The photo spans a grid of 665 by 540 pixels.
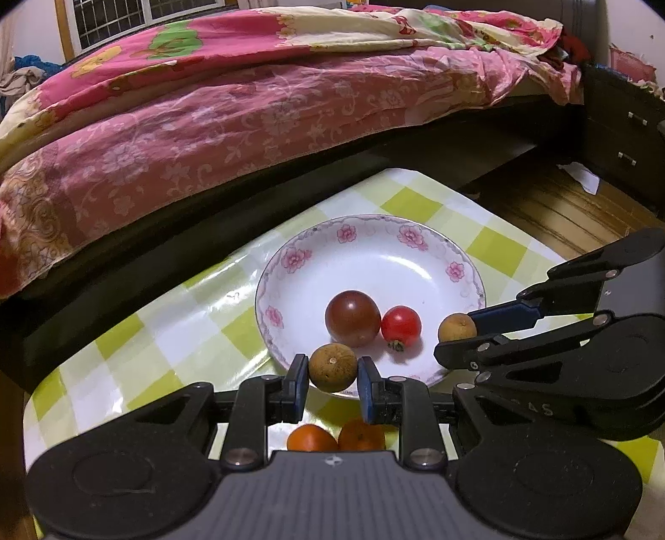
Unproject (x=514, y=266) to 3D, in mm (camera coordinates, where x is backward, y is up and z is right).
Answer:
(-287, 6, 187)

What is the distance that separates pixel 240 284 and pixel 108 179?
16.5 centimetres

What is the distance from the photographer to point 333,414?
207 millimetres

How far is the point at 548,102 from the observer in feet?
2.288

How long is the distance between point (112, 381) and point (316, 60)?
40.8cm

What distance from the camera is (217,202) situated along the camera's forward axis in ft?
1.001

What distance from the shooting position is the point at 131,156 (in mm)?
231

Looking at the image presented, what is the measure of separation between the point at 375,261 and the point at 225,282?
14.4 cm

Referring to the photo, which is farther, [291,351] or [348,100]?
[348,100]

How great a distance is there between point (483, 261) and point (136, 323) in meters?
0.351

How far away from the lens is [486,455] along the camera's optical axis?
54 mm

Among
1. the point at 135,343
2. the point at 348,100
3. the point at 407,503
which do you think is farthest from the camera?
the point at 348,100

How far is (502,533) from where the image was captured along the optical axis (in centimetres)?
3.3

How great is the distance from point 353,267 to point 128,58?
37.4 centimetres

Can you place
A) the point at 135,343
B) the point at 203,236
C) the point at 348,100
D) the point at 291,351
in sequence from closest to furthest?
the point at 291,351 → the point at 135,343 → the point at 203,236 → the point at 348,100

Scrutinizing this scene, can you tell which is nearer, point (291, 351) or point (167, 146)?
point (291, 351)

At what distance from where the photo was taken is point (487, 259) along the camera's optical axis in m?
0.297

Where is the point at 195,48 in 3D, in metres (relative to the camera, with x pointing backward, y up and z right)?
(-0.291, 0.277, -0.167)

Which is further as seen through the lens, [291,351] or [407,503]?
[291,351]

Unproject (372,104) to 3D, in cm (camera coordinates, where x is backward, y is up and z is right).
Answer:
(-35.7, 20.9, 4.9)

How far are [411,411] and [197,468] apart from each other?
0.191 ft

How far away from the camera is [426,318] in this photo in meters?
0.249

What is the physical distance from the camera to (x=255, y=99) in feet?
0.932
